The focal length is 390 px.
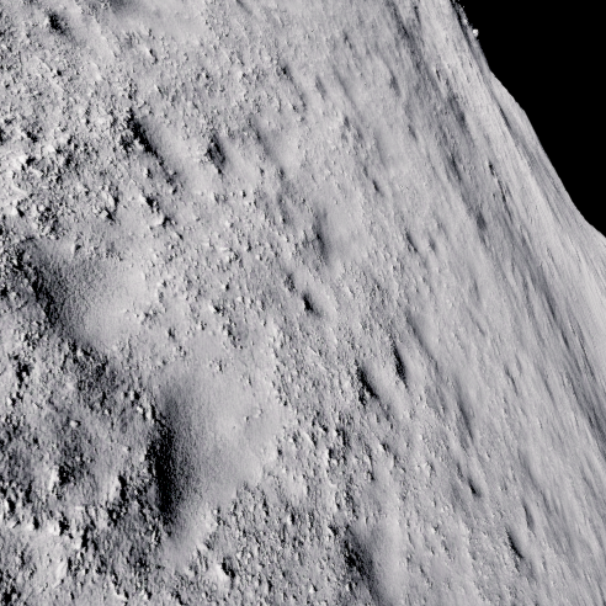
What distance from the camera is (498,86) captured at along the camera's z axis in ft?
134

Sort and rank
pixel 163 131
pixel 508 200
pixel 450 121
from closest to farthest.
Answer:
1. pixel 163 131
2. pixel 450 121
3. pixel 508 200

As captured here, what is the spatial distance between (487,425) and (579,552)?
3860mm

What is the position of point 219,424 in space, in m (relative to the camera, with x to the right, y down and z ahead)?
(-0.79, 1.15, 3.59)

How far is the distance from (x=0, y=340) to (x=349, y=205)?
5813mm

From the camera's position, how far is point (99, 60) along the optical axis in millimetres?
4432

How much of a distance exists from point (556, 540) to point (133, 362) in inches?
353

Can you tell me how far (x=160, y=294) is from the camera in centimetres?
373

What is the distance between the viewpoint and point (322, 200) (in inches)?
263

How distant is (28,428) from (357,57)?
1123cm

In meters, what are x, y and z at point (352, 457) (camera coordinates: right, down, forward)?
(0.59, 1.87, 4.66)

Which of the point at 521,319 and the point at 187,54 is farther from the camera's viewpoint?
the point at 521,319

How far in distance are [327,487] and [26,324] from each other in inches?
128

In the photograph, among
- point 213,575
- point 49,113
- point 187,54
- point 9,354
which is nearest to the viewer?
point 9,354

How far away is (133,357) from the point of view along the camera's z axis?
3.29m

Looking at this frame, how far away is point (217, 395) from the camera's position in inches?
146

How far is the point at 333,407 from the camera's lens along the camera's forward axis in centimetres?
479

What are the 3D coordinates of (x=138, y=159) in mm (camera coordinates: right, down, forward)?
(-1772, -1525, 4239)

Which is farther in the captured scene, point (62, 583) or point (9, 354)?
point (9, 354)

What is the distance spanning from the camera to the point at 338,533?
4020 millimetres

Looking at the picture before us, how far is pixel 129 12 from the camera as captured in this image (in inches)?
202

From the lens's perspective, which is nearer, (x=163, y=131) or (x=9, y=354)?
(x=9, y=354)

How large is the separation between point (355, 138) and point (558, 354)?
1077 cm
